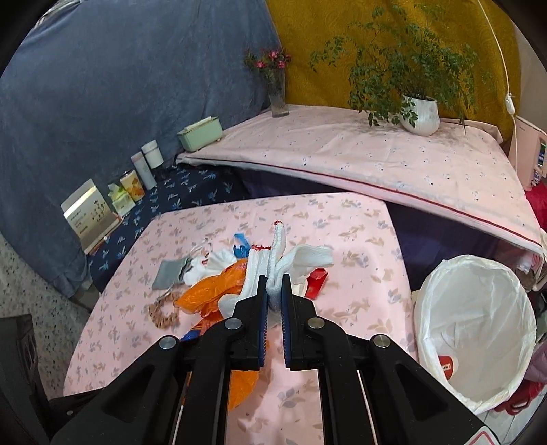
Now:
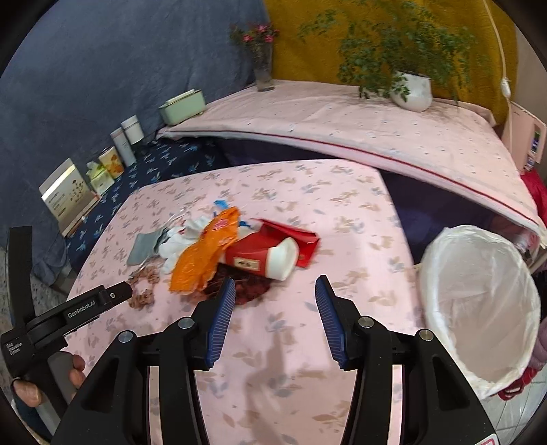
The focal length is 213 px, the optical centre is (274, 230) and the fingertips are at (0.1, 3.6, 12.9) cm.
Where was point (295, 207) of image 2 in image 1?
[307, 241]
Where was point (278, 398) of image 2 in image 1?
[284, 408]
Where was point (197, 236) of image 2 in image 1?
[219, 267]
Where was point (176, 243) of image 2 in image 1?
[200, 272]
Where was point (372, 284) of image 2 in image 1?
[371, 314]
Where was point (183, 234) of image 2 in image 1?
[206, 265]
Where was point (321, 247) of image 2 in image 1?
[328, 280]
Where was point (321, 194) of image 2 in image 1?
[331, 229]
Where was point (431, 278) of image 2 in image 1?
[424, 308]
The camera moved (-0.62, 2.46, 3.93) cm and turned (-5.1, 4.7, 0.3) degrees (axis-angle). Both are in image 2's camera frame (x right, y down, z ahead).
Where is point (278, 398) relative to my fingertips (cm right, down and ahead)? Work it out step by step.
In image 1: (284, 408)
Lens distortion: too large to triangulate
Estimated depth ≈ 16.4 cm
Right of the camera ≈ 0.3 cm
Down from the camera ≈ 16.9 cm
From the fingertips = (right, down, depth) - fingertips = (0.3, 16.9, 16.4) - (0.1, 3.6, 12.9) = (0.2, 13.3, 3.5) cm
Between the fingers? no
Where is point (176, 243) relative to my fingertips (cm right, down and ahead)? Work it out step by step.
In image 1: (200, 272)
Lens distortion: too large to triangulate
Estimated depth ≈ 31.9 cm
Right of the camera ≈ -15.9 cm
Down from the camera ≈ 2.2 cm
From the fingertips = (right, down, depth) - fingertips = (-15.9, 2.2, 31.9) - (0.1, 3.6, 12.9) = (-16.0, -1.4, 19.0) cm
Between the fingers? no
